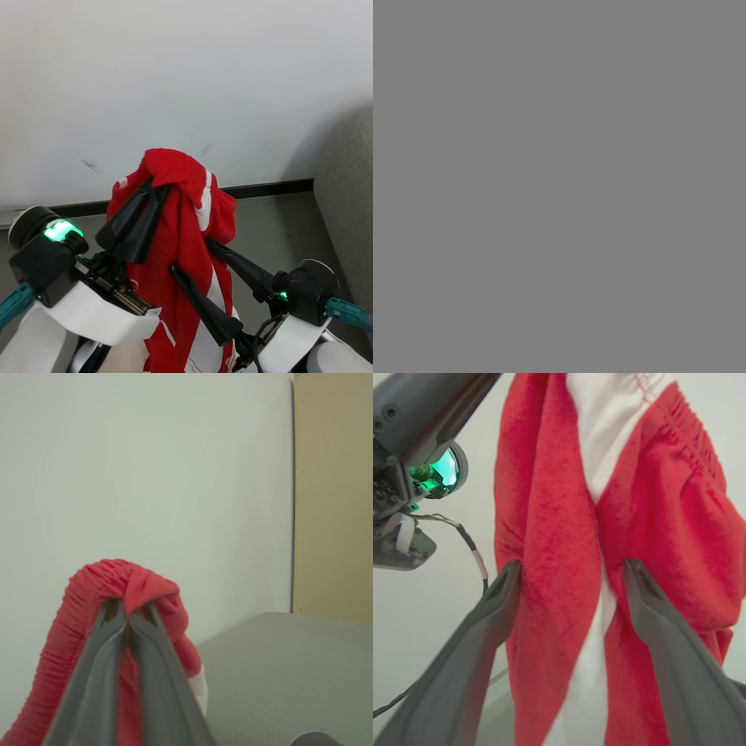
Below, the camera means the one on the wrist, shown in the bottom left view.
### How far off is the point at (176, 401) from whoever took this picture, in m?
0.831 meters.

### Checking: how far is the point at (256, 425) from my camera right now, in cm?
118.1 centimeters.

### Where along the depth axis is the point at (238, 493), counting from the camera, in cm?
114.7 centimeters.

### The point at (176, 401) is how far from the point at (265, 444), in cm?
55.3 centimeters.

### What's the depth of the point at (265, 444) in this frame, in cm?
123.0 centimeters.

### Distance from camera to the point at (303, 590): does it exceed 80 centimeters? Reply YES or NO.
YES.

